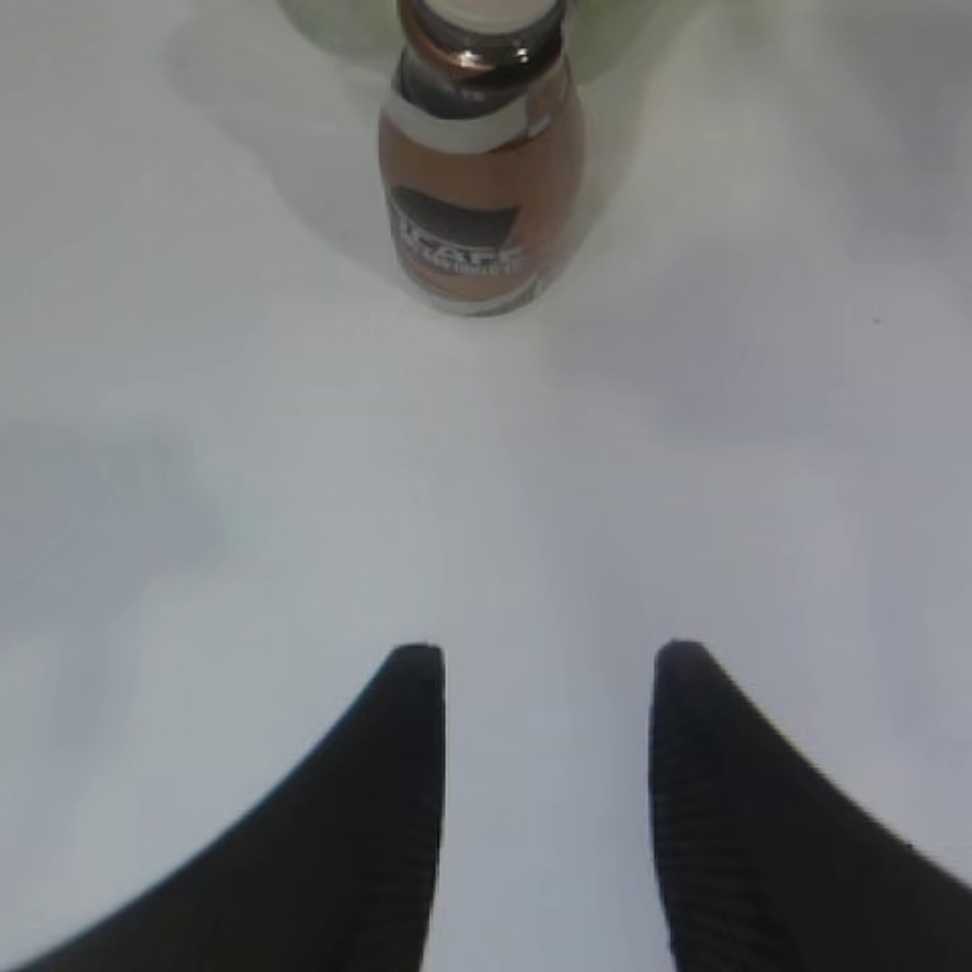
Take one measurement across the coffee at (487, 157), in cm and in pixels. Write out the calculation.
Real size ≈ 5.5 cm
Opposite edges: (379, 157), (584, 157)
Size in pixels = 584 − 379 = 205 px
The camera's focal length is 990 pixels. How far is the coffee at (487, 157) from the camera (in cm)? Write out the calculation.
Distance from the camera = focal length × real size / size in pixels = 990 × 5.5 / 205 = 26.6 cm
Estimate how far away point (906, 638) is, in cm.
33.5
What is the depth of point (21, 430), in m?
0.330
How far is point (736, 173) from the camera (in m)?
0.360
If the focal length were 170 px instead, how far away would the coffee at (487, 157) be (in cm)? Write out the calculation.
Distance from the camera = focal length × real size / size in pixels = 170 × 5.5 / 205 = 4.6 cm
